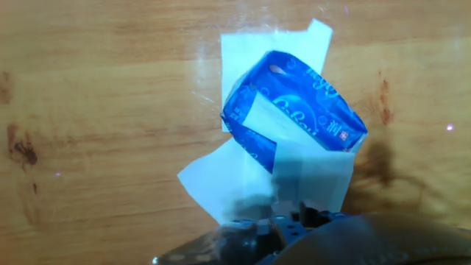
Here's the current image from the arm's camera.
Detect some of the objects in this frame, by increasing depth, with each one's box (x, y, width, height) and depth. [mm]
1. blue tissue pack: [221, 51, 146, 122], 363 mm
2. white tissue paper: [178, 20, 186, 205], 409 mm

